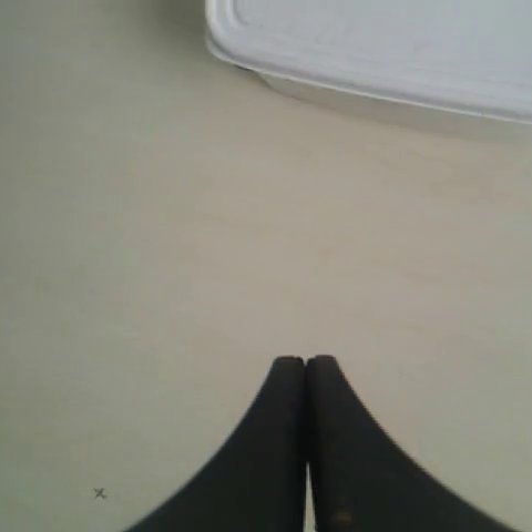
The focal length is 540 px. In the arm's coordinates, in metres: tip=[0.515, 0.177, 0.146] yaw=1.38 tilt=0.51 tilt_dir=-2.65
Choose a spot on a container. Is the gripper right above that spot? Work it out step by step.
Container: at (422, 50)
Where the gripper would land: (406, 319)
Error right in the picture ≈ 0.011 m
Error up in the picture ≈ 0.120 m
Picture right, in the arm's axes = (cos(yaw), sin(yaw)) = (cos(1.38), sin(1.38)) = (0.190, 0.982)
Picture up, in the arm's axes = (-sin(yaw), cos(yaw)) = (-0.982, 0.190)
Move = error right × picture right + error up × picture up = 0.011 × (0.190, 0.982) + 0.120 × (-0.982, 0.190) = (-0.116, 0.034) m
Goal = tip + move = (0.515, 0.177) + (-0.116, 0.034) = (0.399, 0.211) m
Length of the move = √((-0.116)² + 0.034²) = 0.121 m
Lined up (within 0.02 m)? 0.121 ≥ 0.02, so no
